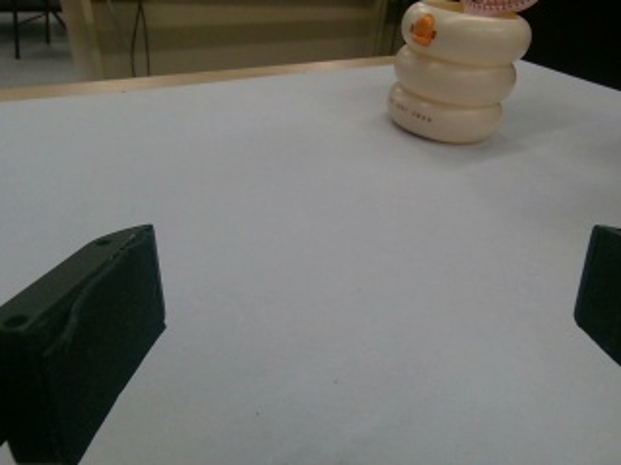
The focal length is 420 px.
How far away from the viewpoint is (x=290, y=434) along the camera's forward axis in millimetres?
144

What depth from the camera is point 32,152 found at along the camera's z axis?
28.4cm

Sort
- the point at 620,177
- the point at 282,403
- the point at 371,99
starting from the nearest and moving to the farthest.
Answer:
the point at 282,403
the point at 620,177
the point at 371,99

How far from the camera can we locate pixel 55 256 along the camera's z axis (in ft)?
0.669

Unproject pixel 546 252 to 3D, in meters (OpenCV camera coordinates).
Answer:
(0.139, 0.012, 0.242)

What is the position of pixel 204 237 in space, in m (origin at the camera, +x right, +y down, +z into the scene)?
(-0.056, 0.003, 0.228)

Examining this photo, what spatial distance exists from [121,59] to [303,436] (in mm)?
1561

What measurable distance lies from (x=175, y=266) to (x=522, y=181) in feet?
0.847

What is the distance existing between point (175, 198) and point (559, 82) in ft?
1.798

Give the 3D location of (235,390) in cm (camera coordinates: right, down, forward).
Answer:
(-2.7, 5.8, 15.6)

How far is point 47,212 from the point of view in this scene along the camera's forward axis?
0.232m

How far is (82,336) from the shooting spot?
64 mm

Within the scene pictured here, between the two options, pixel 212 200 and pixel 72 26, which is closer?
pixel 212 200

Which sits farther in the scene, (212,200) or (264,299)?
(212,200)

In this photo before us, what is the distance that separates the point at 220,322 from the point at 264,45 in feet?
5.439

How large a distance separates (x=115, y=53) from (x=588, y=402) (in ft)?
5.219

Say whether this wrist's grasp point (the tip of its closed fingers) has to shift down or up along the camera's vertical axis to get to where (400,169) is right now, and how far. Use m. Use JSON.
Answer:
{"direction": "up", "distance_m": 0.049}

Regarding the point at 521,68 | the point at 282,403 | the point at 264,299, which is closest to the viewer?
the point at 282,403

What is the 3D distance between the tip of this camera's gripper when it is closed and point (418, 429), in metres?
0.082

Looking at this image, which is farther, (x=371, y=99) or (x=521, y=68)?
(x=521, y=68)

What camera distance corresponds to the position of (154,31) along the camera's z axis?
1427 millimetres

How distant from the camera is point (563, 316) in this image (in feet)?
0.657

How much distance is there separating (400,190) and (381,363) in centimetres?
14.5

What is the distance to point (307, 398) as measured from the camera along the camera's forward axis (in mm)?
155

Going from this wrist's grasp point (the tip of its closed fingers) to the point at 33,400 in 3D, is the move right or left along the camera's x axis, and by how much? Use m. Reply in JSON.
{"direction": "left", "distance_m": 0.050}

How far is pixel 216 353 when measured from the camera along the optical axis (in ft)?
0.553

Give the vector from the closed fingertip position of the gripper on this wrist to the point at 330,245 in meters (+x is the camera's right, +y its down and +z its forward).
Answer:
(-0.002, 0.005, 0.120)
